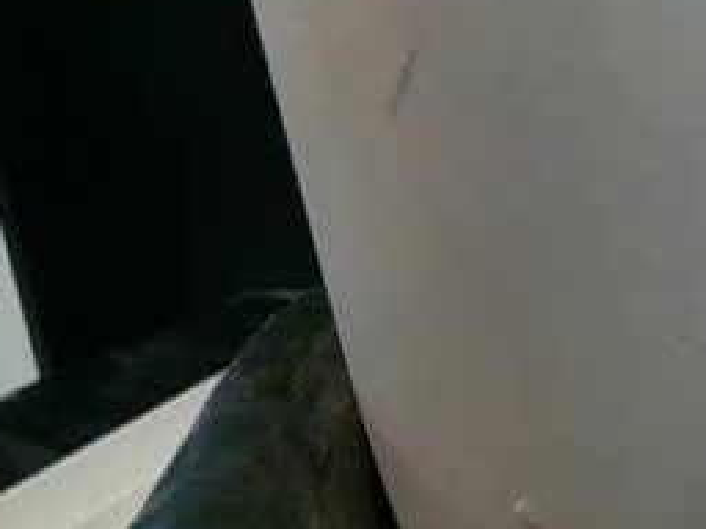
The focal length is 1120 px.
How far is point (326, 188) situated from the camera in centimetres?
7.1

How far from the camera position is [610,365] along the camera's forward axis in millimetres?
65

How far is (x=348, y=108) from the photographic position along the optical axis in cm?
6.6

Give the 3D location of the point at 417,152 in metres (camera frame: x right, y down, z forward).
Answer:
(0.004, -0.006, 0.064)

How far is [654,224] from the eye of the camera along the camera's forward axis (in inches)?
2.49

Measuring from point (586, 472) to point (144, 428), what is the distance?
1.536 ft

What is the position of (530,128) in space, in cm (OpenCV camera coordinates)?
(1.0, -0.8, 6.1)

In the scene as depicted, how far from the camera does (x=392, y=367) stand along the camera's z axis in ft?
0.23

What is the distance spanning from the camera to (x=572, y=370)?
66 millimetres

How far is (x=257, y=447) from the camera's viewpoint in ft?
0.23

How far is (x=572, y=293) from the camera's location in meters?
0.06

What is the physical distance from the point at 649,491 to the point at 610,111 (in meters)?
0.02

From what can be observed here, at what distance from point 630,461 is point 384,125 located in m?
0.03

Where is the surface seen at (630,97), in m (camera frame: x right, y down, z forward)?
(0.016, -0.009, 0.061)

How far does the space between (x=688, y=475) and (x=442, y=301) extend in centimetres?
1.9

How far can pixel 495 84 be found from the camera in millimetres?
61
